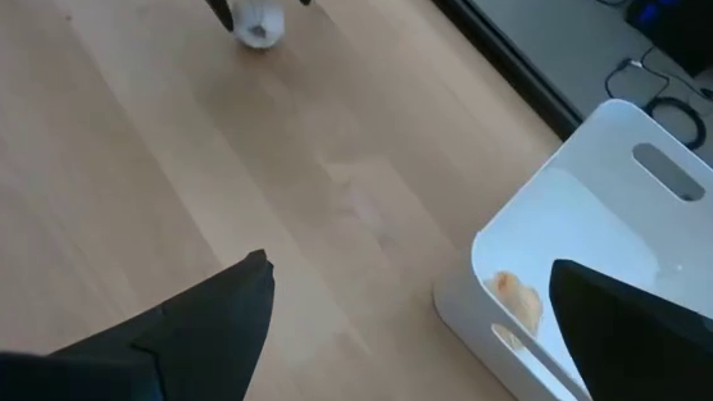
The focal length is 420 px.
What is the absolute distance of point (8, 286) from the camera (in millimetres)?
237

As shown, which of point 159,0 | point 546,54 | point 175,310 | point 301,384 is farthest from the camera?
point 546,54

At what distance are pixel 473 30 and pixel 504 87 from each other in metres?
0.067

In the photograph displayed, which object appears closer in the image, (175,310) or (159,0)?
(175,310)

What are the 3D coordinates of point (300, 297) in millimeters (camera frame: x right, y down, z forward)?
(-35, 61, 263)

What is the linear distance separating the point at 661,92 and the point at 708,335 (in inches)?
85.96

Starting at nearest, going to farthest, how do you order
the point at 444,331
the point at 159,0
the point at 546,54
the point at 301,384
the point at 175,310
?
the point at 175,310
the point at 301,384
the point at 444,331
the point at 159,0
the point at 546,54

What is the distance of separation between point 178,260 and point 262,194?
6.7cm

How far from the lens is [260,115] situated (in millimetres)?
316

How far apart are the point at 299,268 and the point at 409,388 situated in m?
0.101

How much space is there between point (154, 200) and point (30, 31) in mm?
166

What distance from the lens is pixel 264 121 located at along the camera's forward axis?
12.39 inches

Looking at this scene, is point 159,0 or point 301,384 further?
point 159,0

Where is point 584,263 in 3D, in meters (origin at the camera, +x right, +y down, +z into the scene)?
(0.175, 0.048, 0.308)

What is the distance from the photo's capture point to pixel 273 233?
278mm

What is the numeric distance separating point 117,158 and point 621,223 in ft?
1.254

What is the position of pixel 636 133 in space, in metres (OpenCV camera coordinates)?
(0.203, -0.048, 0.288)

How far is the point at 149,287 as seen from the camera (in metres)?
0.249

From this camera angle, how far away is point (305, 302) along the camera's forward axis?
0.261 metres

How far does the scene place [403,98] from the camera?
351 mm

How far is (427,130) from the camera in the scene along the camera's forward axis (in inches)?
13.42

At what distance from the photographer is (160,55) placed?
0.323 meters
